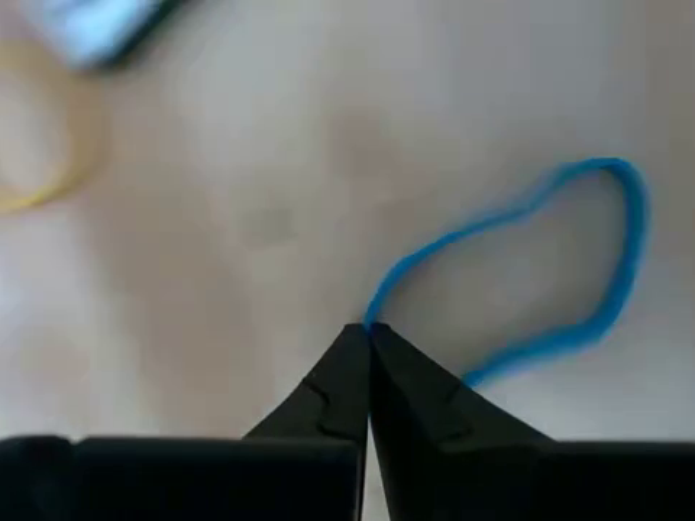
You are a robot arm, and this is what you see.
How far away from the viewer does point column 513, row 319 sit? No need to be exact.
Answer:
around 104 millimetres
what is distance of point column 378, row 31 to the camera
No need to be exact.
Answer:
around 95 millimetres
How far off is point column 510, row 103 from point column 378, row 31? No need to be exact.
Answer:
around 30 millimetres
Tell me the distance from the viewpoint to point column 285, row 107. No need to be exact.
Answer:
around 100 millimetres
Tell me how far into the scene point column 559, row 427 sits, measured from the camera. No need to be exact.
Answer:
around 107 millimetres
